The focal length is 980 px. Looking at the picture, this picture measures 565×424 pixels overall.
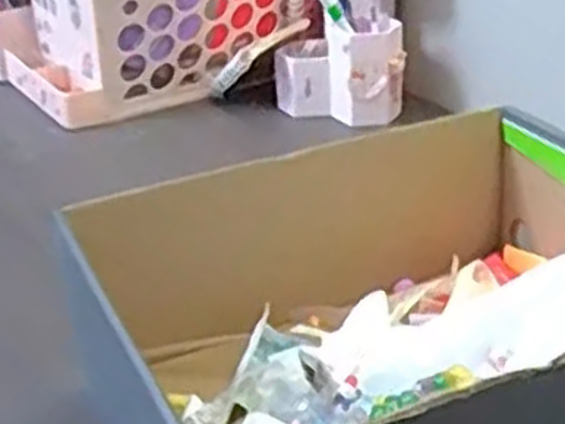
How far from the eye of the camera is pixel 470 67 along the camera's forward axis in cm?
85.8

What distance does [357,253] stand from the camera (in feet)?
1.982

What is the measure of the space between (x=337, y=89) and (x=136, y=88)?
192 millimetres

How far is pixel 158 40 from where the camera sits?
913 mm

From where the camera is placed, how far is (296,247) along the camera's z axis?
58.6 cm

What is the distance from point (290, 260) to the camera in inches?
23.18

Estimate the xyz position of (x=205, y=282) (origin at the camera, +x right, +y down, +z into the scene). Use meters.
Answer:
(-0.045, 0.041, 0.571)

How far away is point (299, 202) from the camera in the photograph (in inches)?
22.51

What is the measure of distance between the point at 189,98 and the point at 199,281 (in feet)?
1.353

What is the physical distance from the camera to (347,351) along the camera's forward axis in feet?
1.641

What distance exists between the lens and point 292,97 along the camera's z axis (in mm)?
909

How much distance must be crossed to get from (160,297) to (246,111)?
431 millimetres

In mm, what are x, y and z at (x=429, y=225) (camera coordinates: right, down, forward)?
(91, 8, 610)

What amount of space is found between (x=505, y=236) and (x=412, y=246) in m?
0.061

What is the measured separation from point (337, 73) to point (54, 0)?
300mm

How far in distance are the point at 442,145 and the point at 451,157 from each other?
1.0cm

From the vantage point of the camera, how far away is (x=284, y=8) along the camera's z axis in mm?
963

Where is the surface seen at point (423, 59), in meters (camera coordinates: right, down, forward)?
(0.132, -0.144, 0.917)
